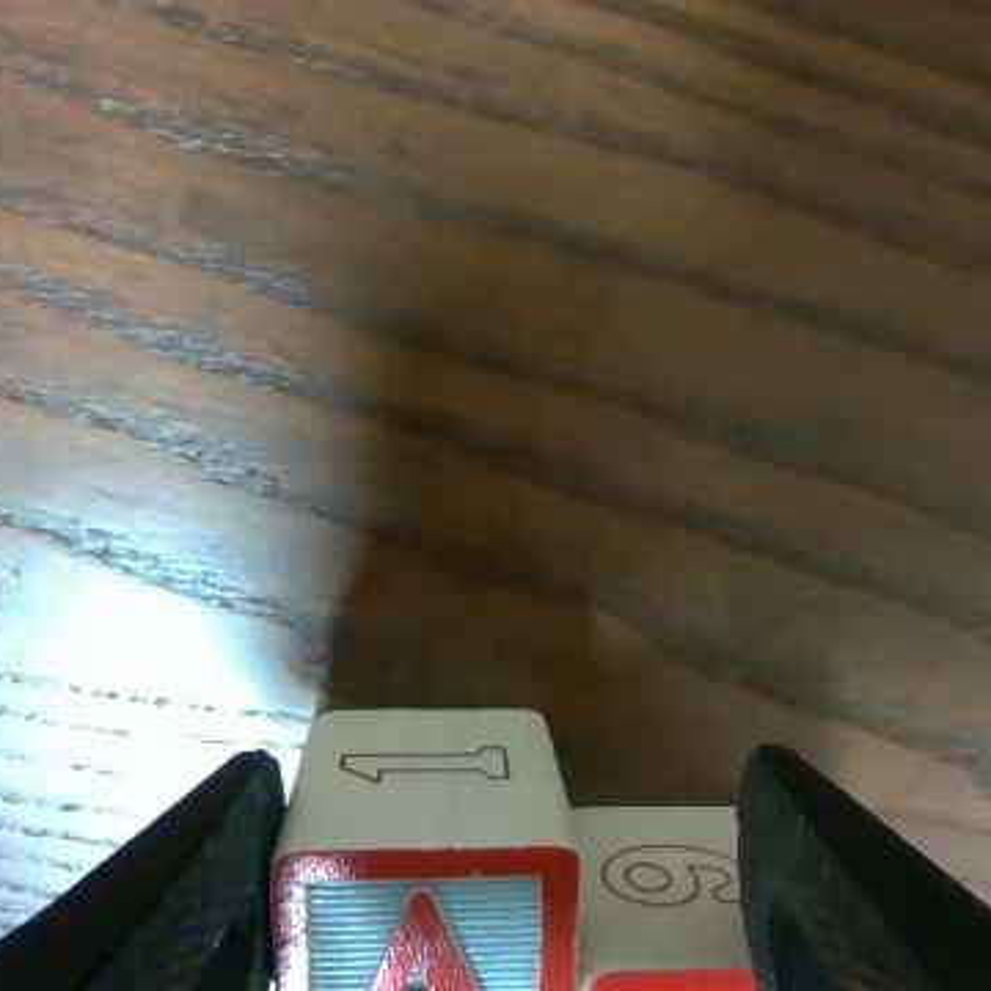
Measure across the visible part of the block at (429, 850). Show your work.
True size ≈ 2.9 cm
Edge pixels: (279, 850), (573, 850)
Size in the image = 573 - 279 = 294 px
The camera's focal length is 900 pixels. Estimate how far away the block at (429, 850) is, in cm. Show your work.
Depth = focal length · true size / size in the image = 900 · 2.9 / 294 = 8.9 cm
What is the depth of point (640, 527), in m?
0.110
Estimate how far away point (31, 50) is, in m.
0.094
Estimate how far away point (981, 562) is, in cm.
11.5
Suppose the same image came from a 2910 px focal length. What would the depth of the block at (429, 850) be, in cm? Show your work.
Depth = focal length · true size / size in the image = 2910 · 2.9 / 294 = 28.7 cm
